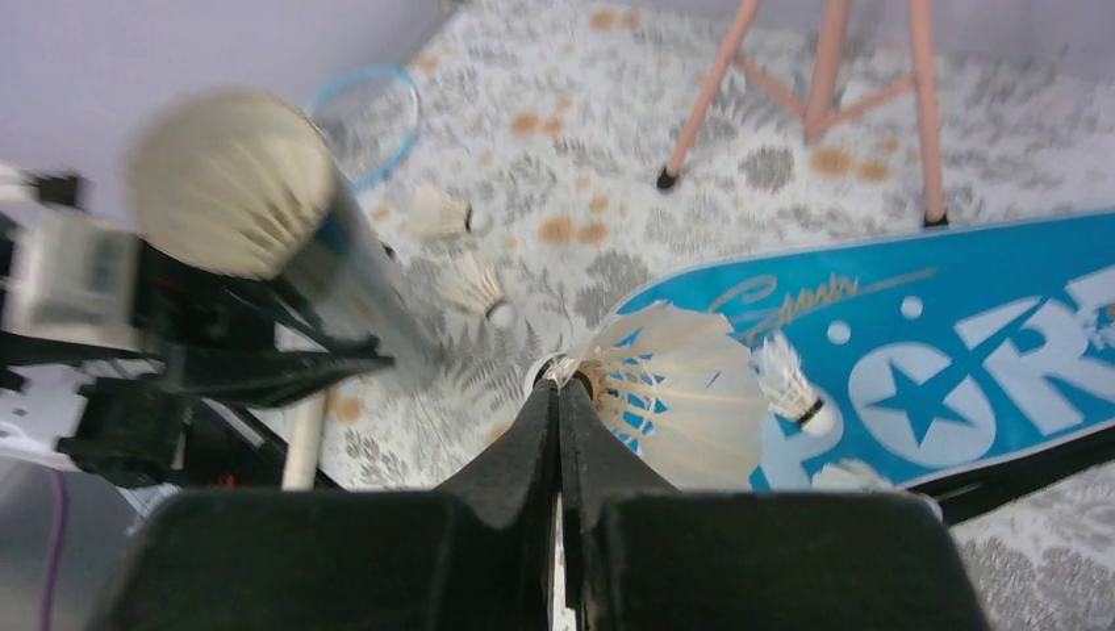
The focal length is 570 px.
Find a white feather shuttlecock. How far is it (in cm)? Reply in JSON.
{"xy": [230, 161], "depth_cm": 18.8}
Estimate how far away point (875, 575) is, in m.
0.031
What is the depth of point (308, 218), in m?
0.190
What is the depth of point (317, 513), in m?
0.033
